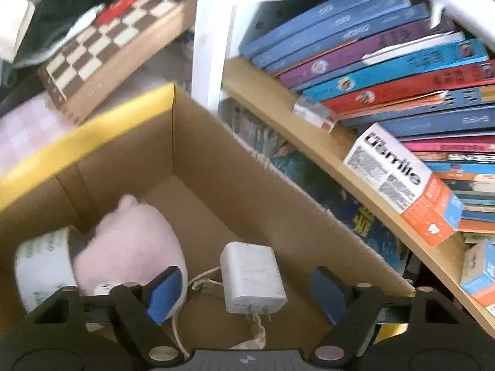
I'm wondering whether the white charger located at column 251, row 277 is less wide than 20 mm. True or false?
false
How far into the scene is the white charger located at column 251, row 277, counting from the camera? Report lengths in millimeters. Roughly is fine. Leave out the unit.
205
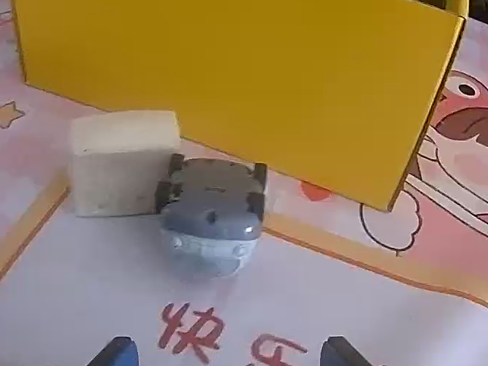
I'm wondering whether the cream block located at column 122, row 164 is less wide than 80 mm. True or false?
true
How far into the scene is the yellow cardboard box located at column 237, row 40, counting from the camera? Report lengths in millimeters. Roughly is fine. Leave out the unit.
244
